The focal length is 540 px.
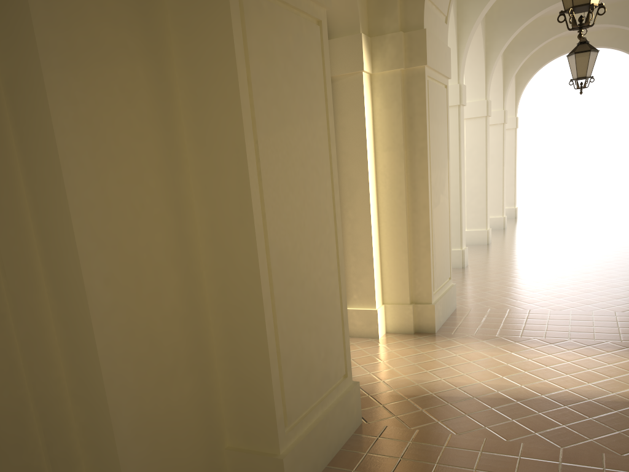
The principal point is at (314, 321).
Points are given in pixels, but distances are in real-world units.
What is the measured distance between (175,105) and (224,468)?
8.32 ft

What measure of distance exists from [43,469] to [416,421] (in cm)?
324

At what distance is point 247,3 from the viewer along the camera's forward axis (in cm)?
325

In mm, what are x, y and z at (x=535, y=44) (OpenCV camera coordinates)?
(7103, -8915, 17302)

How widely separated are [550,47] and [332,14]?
17.4m

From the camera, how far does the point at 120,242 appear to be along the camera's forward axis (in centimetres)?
301

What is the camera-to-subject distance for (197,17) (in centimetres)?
321

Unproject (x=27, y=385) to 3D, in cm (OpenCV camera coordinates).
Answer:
(-155, 34, 290)

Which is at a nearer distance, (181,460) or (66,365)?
(66,365)

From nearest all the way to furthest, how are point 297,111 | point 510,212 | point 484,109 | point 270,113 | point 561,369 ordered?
point 270,113 < point 297,111 < point 561,369 < point 484,109 < point 510,212

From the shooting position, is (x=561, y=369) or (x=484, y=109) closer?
(x=561, y=369)

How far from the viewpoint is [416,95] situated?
705cm

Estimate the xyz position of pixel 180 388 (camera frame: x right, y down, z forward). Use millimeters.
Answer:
(-877, 437, 3516)

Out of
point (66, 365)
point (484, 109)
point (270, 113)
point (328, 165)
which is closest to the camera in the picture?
point (66, 365)

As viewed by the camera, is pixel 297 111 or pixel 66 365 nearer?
pixel 66 365

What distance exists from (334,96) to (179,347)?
4.93 meters

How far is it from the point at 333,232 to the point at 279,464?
195 cm

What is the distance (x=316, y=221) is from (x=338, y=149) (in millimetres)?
3459

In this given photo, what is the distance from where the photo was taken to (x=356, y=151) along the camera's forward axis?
7.19 m

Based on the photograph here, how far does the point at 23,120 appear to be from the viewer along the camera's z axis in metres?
2.68

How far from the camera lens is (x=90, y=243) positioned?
2.83 meters

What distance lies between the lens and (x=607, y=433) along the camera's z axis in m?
4.57

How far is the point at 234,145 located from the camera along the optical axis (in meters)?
3.33
